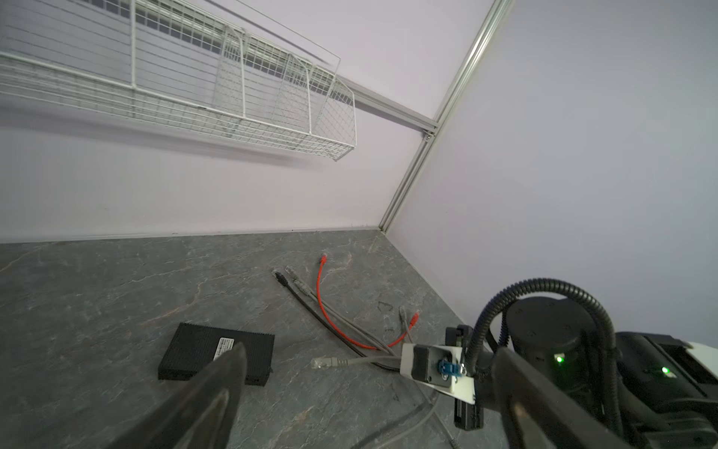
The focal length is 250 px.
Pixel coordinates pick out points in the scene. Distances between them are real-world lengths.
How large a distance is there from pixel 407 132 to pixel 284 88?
43.0 cm

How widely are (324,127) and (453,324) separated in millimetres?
603

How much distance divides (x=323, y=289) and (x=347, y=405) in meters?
0.236

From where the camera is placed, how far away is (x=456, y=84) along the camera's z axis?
80.7 cm

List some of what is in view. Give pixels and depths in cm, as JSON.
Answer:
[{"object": "plug", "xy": [322, 363], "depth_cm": 44.9}]

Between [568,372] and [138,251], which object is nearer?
[568,372]

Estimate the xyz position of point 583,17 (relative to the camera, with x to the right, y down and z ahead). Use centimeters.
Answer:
(53.5, -46.1, 61.2)

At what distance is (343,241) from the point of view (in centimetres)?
79.9

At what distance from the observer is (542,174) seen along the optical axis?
2.199 feet

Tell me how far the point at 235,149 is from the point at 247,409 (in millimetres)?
449

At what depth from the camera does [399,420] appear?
0.434 meters

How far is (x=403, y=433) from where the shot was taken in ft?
1.367

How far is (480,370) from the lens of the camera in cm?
28.5

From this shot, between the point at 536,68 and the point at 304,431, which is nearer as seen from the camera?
the point at 304,431

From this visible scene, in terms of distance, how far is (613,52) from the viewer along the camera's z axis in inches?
22.66

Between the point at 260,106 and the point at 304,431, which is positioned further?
the point at 260,106

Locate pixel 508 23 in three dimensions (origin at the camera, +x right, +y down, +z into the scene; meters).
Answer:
(0.418, -0.534, 0.729)

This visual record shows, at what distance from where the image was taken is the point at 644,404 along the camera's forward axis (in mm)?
216
